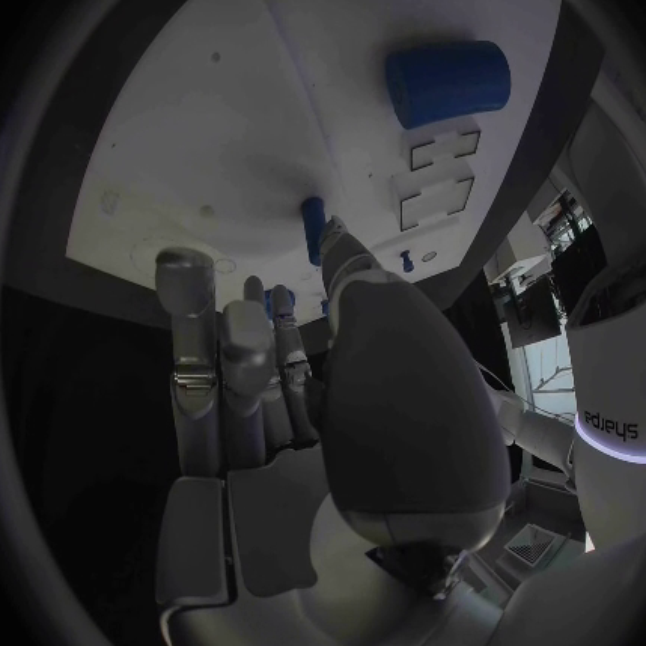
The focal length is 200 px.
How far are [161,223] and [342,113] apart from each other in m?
0.138

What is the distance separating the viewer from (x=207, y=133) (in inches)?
2.86

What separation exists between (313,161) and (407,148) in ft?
0.208

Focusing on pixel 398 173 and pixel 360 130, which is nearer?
pixel 360 130

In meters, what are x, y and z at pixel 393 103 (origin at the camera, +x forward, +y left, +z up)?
(0.080, -0.036, 0.094)

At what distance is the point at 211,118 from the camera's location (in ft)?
0.222

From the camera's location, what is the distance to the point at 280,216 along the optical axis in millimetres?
139

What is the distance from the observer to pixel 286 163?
0.103 m

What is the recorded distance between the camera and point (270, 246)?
0.549 feet

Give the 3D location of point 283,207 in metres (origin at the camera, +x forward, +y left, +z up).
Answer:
(0.132, 0.028, 0.065)

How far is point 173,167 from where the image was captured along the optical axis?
79 mm

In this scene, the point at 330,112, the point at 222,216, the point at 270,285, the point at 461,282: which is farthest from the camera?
the point at 461,282

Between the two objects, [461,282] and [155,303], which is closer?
[155,303]

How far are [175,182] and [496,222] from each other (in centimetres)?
36.4

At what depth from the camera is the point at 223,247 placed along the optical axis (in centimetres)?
15.3

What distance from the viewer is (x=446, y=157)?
11.1 cm

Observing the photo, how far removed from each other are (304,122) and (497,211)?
0.267m

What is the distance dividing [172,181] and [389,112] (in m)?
0.128

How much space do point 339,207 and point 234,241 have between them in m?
0.086

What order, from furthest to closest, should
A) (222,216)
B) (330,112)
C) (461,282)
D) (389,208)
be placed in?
(461,282) > (389,208) > (222,216) > (330,112)

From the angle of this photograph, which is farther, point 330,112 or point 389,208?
point 389,208

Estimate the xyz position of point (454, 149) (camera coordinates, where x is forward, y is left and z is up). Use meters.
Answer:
(0.105, -0.091, 0.099)

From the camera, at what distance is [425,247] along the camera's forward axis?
23.5cm
